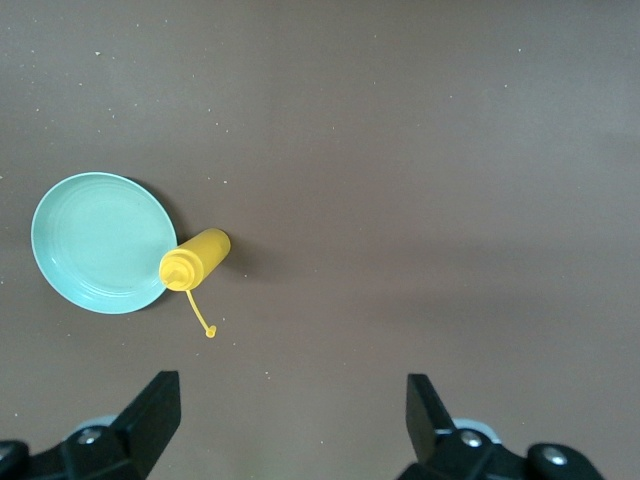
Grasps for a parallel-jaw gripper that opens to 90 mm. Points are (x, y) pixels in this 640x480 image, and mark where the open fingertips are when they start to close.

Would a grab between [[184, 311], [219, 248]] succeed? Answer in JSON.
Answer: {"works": true}

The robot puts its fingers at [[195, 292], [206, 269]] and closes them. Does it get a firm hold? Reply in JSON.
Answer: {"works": false, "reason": "too_narrow"}

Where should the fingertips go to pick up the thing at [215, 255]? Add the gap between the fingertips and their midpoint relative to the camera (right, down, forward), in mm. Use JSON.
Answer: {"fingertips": [[152, 270], [224, 265]], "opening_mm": 81, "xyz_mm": [-150, 29, 431]}

